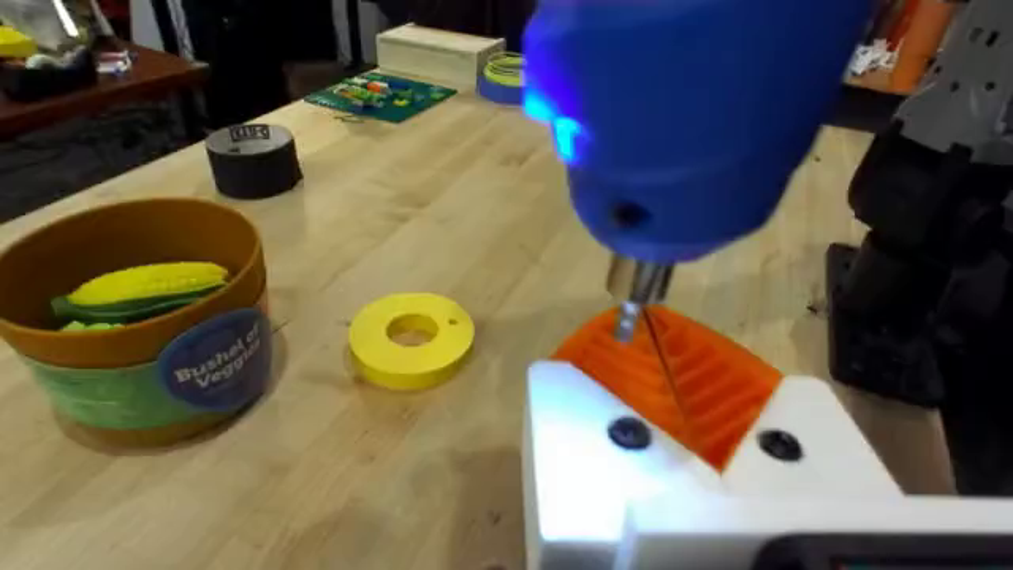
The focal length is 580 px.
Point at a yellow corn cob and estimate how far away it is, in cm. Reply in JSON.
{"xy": [160, 279], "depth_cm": 35.0}
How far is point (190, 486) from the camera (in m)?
0.319
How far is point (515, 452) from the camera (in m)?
0.350
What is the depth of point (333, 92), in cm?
84.9
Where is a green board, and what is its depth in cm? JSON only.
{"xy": [413, 94], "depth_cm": 85.3}
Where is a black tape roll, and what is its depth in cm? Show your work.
Location: (250, 149)
Edges: (213, 170), (295, 151)
Span in the image = sqrt((295 - 213)**2 + (170 - 151)**2) = 84 px
Real span ~ 8.1 cm
Depth = focal length * real span / span in the image = 580 * 8.1 / 84 = 55.9 cm
